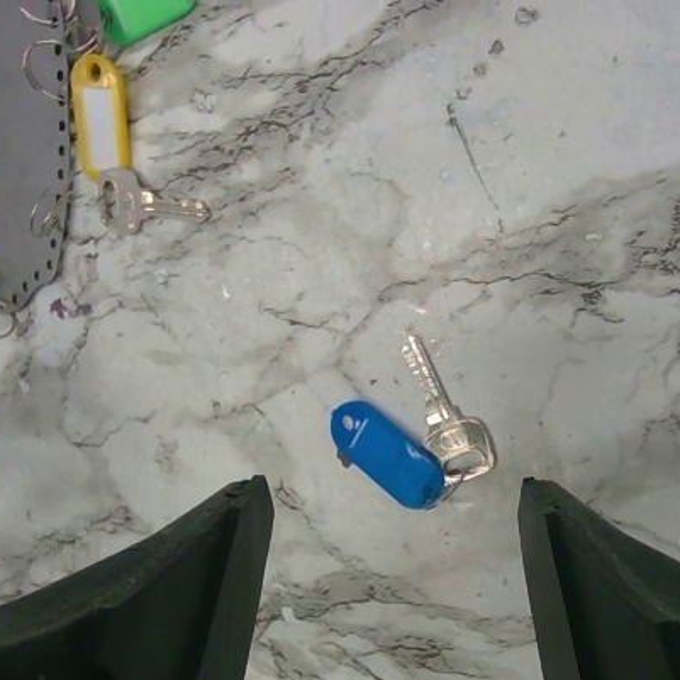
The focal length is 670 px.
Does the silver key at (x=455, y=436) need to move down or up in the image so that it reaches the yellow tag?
Up
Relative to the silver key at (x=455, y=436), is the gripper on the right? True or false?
False
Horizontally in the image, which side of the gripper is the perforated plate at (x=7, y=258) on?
Left
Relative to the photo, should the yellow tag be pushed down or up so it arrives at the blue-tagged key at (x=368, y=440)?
Down
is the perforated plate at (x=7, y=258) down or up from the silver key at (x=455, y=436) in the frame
Up
